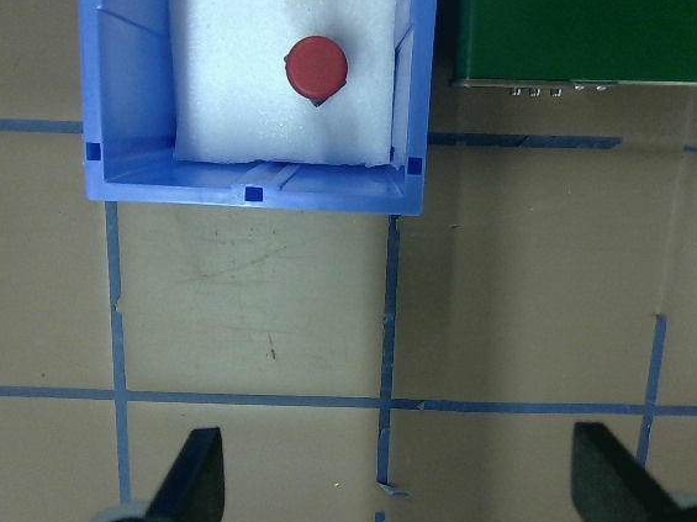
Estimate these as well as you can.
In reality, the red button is 3.7 cm wide.
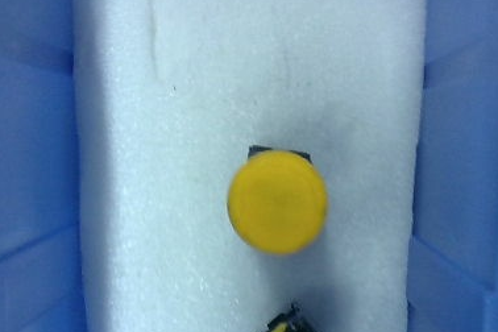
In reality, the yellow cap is 3.7 cm wide.
